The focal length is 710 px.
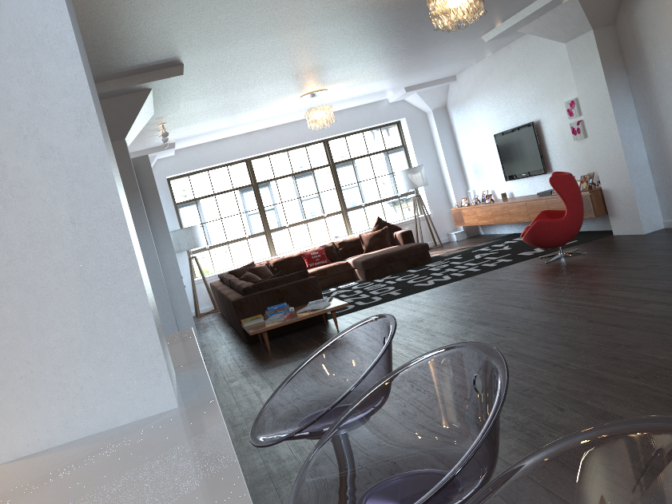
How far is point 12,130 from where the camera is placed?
2159mm

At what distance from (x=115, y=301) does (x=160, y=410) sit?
14.9 inches

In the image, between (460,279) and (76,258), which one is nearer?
(76,258)

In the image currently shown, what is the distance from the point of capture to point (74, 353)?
2.21 metres

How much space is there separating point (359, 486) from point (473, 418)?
0.90 ft

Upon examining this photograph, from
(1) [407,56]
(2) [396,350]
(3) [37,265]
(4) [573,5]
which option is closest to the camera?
(3) [37,265]

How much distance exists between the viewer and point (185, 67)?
6.79 m

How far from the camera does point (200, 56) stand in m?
6.52

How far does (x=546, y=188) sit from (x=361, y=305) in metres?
3.97

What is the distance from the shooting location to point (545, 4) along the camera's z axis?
8.07 m

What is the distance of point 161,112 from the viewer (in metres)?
8.26

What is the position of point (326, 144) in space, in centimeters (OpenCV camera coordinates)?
(-19, -207, 1366)

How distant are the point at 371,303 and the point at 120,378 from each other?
6751mm

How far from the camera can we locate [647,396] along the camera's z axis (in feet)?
12.0

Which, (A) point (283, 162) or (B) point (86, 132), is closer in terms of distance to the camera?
(B) point (86, 132)

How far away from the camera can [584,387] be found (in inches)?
158

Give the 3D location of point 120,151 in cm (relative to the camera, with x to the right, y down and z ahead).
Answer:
(-222, -104, 721)

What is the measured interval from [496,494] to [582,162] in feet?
31.6

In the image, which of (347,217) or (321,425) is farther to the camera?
(347,217)

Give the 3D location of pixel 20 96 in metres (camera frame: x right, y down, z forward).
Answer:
(-0.98, -0.48, 2.16)

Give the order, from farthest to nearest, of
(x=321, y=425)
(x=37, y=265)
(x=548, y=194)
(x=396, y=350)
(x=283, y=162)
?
(x=283, y=162) → (x=548, y=194) → (x=396, y=350) → (x=37, y=265) → (x=321, y=425)

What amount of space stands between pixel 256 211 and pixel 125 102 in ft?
21.5

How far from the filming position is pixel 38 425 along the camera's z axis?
7.18ft
